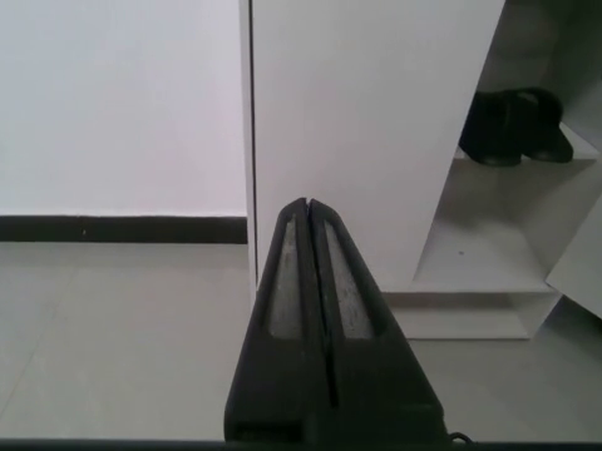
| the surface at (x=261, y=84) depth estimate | 39.4 cm. |
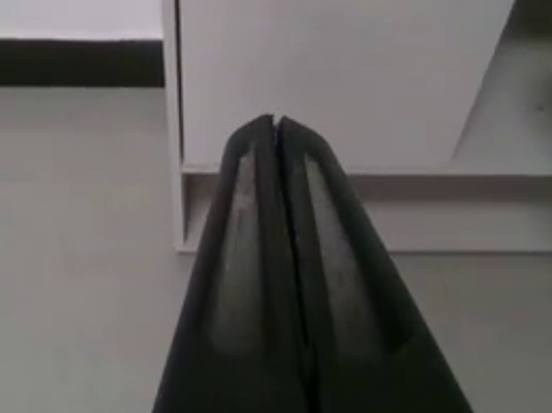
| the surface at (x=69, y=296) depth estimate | 61.2 cm. |
